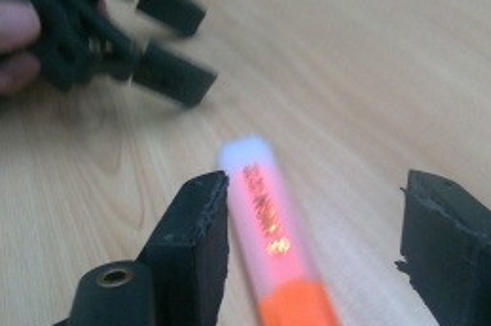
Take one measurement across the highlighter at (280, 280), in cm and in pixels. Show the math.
True size ≈ 2.4 cm
Edges: (254, 291), (314, 267)
Size in pixels = √((314 − 254)² + (291 − 267)²) = 65 px
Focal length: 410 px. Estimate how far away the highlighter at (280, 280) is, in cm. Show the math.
Distance from the camera = focal length × true size ÷ size in pixels = 410 × 2.4 ÷ 65 = 15.1 cm
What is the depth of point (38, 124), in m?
0.24
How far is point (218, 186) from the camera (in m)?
0.09
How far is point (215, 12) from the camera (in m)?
0.31
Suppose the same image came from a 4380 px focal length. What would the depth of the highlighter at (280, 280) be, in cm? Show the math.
Distance from the camera = focal length × true size ÷ size in pixels = 4380 × 2.4 ÷ 65 = 161.7 cm
